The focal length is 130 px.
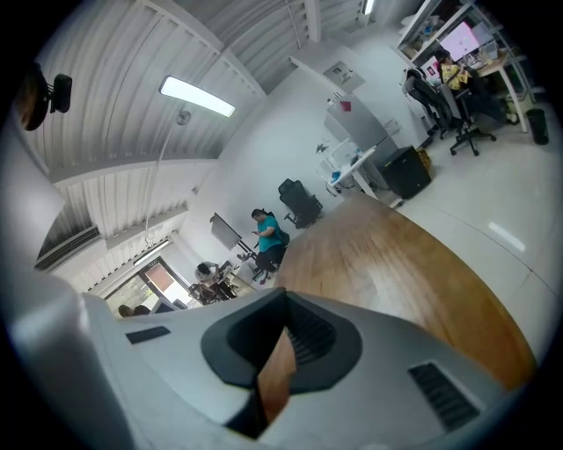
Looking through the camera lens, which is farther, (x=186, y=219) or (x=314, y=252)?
(x=186, y=219)

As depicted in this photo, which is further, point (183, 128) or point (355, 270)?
point (183, 128)

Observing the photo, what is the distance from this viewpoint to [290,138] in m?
2.00

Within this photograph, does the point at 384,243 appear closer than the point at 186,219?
Yes

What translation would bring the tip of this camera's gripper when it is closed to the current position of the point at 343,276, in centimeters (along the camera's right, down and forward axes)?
(16.3, 8.7, 20.6)

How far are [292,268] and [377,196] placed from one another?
184.6 centimetres

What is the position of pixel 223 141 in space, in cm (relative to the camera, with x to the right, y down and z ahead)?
(-120.5, -161.1, 226.3)

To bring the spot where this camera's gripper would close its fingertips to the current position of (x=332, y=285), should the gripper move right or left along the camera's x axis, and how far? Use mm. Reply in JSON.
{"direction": "right", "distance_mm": 137}

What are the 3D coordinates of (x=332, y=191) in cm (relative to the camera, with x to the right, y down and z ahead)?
(83.6, -54.1, 216.3)

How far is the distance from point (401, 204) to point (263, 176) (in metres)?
2.17

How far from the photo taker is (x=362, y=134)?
1350mm

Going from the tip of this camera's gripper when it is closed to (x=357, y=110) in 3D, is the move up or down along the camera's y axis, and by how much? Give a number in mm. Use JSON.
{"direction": "up", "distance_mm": 1490}

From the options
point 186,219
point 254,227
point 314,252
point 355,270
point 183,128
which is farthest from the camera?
point 186,219

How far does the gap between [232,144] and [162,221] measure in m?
2.35

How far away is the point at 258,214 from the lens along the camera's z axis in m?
2.21

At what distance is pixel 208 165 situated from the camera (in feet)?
8.38

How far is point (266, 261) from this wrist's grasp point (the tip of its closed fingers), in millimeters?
2283

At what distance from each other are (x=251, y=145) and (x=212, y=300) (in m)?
3.60

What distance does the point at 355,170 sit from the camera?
1.21 m

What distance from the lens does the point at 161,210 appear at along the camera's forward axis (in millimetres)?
2382

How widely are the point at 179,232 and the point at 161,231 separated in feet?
2.29

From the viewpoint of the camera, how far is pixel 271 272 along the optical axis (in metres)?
2.51

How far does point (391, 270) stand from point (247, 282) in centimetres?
329.7

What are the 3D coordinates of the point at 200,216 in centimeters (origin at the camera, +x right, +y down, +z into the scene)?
(-218.8, -15.6, 313.5)

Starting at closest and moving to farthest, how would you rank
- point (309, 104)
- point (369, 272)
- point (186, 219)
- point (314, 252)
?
1. point (369, 272)
2. point (314, 252)
3. point (309, 104)
4. point (186, 219)

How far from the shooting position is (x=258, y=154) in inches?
87.95

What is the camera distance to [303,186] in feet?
7.40
